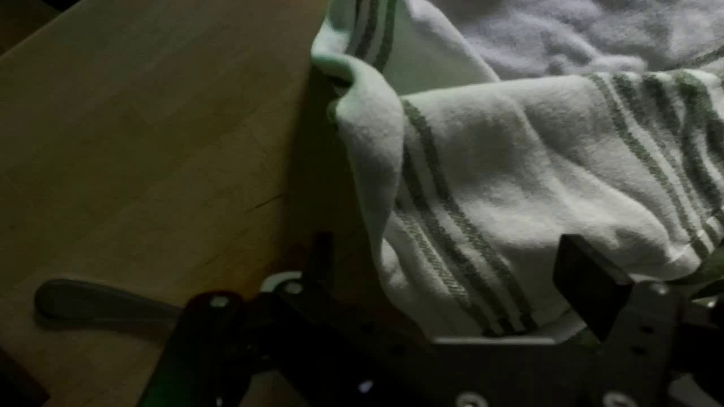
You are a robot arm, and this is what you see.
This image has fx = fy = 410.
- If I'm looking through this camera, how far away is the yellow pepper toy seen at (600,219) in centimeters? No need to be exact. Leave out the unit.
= not in the image
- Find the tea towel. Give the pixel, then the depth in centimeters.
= (497,164), 18 cm
